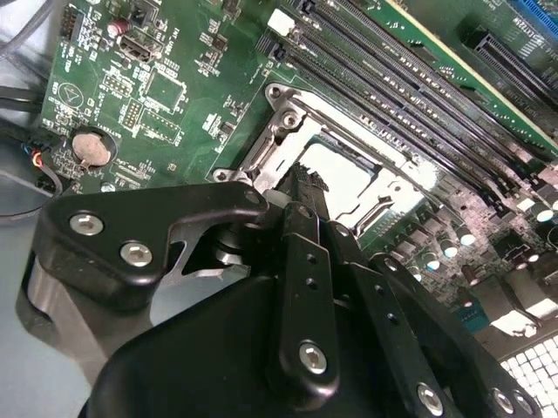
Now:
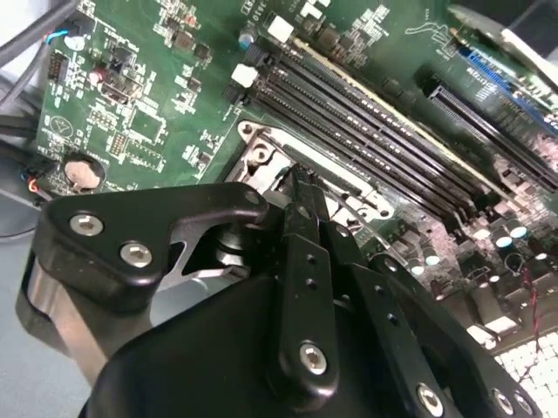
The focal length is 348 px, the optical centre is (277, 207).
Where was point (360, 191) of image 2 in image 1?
[393, 162]
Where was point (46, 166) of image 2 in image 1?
[52, 140]
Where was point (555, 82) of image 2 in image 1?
out of view
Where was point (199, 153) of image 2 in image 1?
[221, 123]
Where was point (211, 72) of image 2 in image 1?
[239, 27]
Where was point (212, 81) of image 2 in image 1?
[240, 38]
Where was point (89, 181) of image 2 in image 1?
[98, 157]
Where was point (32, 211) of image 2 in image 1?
[34, 193]
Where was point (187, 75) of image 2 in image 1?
[212, 31]
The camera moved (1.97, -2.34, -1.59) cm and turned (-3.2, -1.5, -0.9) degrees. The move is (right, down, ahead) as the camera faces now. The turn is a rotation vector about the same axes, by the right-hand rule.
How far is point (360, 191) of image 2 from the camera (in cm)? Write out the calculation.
Same point in image 1: (393, 162)
Lens distortion: small
Corrected for the turn = (393, 162) rotated by (3.2, 1.5, 0.9) degrees = (405, 144)
Shift in y = 144 − 191 = -47 px
Pixels from centre = 144 − 207 = -63 px
Depth = (focal length × move down − pixels from centre × move ahead) / shift = (348 × (-2.34) − (-63) × (-1.59)) / (-47) = (-814.32 − 100.17) / (-47) = -914.49 / (-47) = 19.5 cm
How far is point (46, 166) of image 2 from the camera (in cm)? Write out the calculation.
Same point in image 1: (52, 140)
Lens distortion: small
Corrected for the turn = (52, 140) rotated by (3.2, 1.5, 0.9) degrees = (63, 117)
Shift in y = 117 − 166 = -49 px
Pixels from centre = 117 − 207 = -90 px
Depth = (focal length × move down − pixels from centre × move ahead) / shift = (348 × (-2.34) − (-90) × (-1.59)) / (-49) = (-814.32 − 143.1) / (-49) = -957.42 / (-49) = 19.5 cm
